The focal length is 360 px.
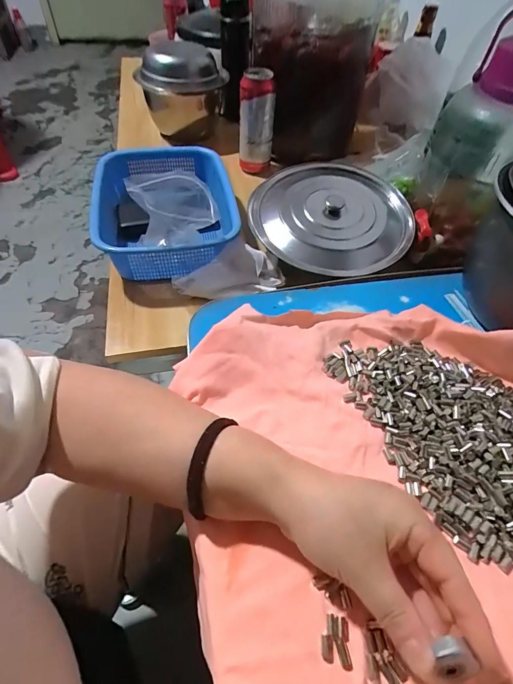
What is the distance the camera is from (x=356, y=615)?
0.23 meters

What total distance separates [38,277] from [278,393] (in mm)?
1149

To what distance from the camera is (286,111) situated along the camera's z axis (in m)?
0.68

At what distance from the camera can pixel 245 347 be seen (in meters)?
0.34

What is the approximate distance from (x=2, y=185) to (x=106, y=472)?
172.0 cm

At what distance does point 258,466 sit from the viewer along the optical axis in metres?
0.23

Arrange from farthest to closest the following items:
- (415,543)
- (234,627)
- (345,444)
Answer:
(345,444)
(234,627)
(415,543)

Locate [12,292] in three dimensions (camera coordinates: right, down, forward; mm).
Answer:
(-774, -156, 1132)

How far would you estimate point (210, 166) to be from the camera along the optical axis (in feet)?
2.09

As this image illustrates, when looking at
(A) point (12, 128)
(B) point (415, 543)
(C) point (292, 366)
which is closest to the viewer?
(B) point (415, 543)

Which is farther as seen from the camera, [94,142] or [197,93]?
[94,142]

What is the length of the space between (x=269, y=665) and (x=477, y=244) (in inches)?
16.98

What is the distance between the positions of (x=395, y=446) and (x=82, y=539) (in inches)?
12.26

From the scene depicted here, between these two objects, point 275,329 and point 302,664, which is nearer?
point 302,664

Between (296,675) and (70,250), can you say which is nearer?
(296,675)

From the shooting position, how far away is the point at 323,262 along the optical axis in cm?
49.4

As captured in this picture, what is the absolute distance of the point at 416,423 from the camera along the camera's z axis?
0.30 metres

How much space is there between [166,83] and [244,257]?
50.5 cm

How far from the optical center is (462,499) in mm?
270

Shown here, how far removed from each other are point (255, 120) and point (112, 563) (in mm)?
753

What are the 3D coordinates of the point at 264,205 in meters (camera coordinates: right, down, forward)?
(0.011, -0.197, 0.516)

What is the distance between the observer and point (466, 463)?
0.28 m

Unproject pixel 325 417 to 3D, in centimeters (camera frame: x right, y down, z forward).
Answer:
(6.0, 6.6, 31.0)
